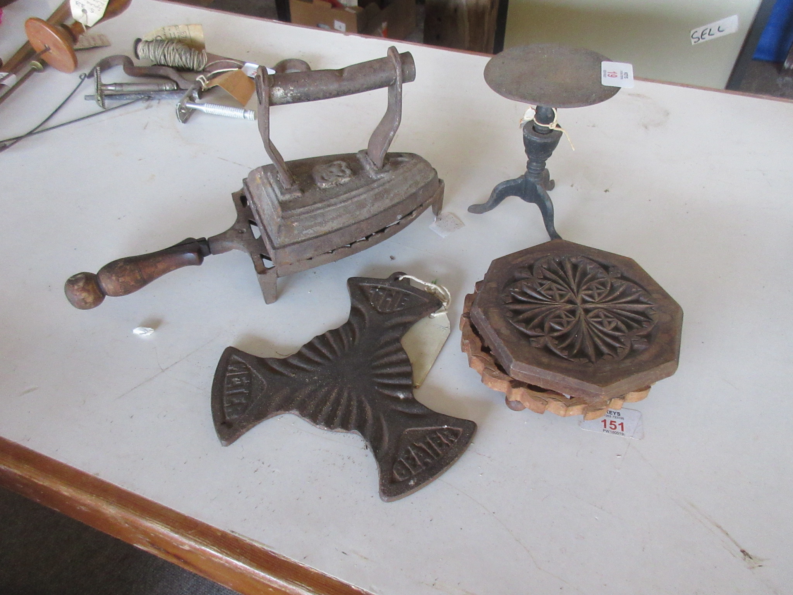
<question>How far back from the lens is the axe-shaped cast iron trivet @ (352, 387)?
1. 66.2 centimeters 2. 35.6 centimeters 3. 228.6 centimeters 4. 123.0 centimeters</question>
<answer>1</answer>
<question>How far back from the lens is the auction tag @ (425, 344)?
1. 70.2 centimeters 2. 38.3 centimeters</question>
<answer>1</answer>
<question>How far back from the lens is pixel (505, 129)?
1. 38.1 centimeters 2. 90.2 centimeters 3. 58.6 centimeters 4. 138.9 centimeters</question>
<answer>2</answer>
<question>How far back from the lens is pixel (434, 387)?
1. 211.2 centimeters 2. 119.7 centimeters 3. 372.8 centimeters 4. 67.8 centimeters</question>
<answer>4</answer>
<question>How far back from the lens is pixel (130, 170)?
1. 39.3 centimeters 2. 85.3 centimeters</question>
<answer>2</answer>
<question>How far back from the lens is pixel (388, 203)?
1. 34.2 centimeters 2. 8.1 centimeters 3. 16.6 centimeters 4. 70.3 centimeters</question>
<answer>4</answer>
